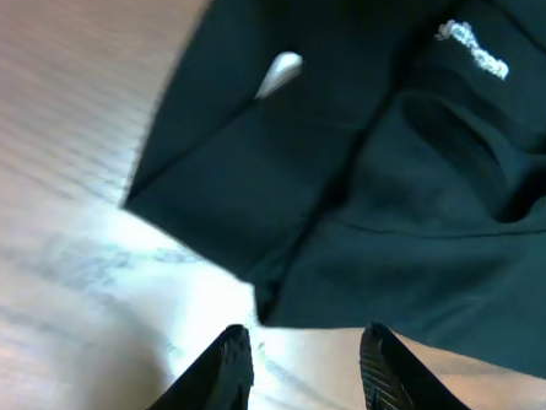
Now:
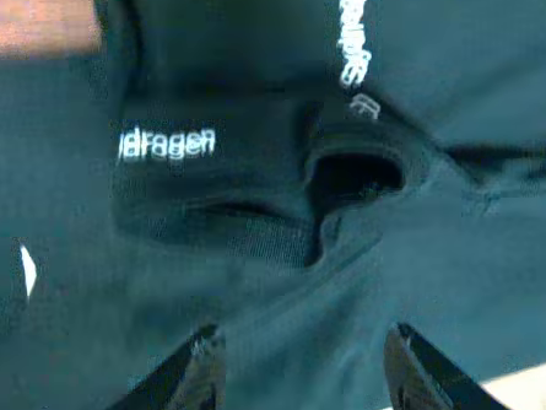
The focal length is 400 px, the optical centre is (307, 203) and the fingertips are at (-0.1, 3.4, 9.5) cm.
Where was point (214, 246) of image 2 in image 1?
[443, 157]
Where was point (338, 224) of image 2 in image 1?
[543, 203]
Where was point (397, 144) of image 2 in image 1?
out of view
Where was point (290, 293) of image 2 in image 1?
[464, 230]
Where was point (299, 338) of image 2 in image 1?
[444, 266]
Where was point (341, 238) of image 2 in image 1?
[535, 215]
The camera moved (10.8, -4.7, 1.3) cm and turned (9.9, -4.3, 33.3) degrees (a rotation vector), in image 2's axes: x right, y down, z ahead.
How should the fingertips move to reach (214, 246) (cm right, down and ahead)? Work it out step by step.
Match in image 1: (443, 157)
Lens distortion: small
With the camera's turn undone = (443, 157) rotated by (-9.9, 4.3, -33.3) degrees = (444, 146)
Disparity in x = 444 - 214 = 230 px
Pixels from centre = 444 - 307 = 137 px
Depth = (focal length * move right - pixels from centre * move ahead) / disparity = (400 * 10.8 - 137 * 1.3) / 230 = (4320 - 178.1) / 230 = 4141.9 / 230 = 18.0 cm
Right of the camera = (x - centre x) * depth / focal length = (214 - 307) * 18.0 / 400 = -4.2 cm
Down from the camera = (y - centre y) * depth / focal length = (246 - 203) * 18.0 / 400 = 1.9 cm
Offset = (right, down, depth) - fingertips = (-4.2, 1.9, 18.0) - (-0.1, 3.4, 9.5) = (-4.1, -1.5, 8.5) cm
If I closed now, would that point be between the fingertips? no
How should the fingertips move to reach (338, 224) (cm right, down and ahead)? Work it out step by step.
Match in image 1: (543, 203)
Lens distortion: small
With the camera's turn undone = (543, 203) rotated by (-9.9, 4.3, -33.3) degrees = (559, 127)
Disparity in x = 559 - 338 = 221 px
Pixels from centre = 559 - 307 = 252 px
Depth = (focal length * move right - pixels from centre * move ahead) / disparity = (400 * 10.8 - 252 * 1.3) / 221 = (4320 - 327.6) / 221 = 3992.4 / 221 = 18.1 cm
Right of the camera = (x - centre x) * depth / focal length = (338 - 307) * 18.1 / 400 = 1.4 cm
Down from the camera = (y - centre y) * depth / focal length = (224 - 203) * 18.1 / 400 = 1.0 cm
Offset = (right, down, depth) - fingertips = (1.4, 1.0, 18.1) - (-0.1, 3.4, 9.5) = (1.5, -2.4, 8.6) cm
If I closed now, would that point be between the fingertips? no
